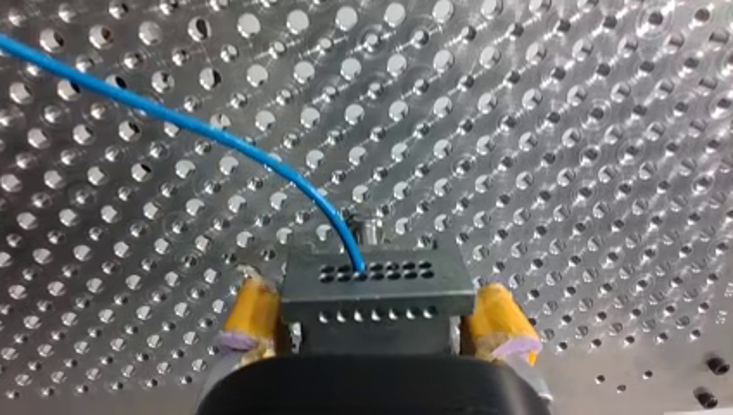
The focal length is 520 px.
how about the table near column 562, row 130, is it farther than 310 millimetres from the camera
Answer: no
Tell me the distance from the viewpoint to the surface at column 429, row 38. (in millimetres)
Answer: 215 millimetres
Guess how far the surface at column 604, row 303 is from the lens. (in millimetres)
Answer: 286 millimetres
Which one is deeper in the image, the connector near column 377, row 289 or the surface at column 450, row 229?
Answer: the surface at column 450, row 229
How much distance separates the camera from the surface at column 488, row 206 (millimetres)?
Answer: 254 millimetres
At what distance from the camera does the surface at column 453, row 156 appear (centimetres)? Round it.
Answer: 24 centimetres
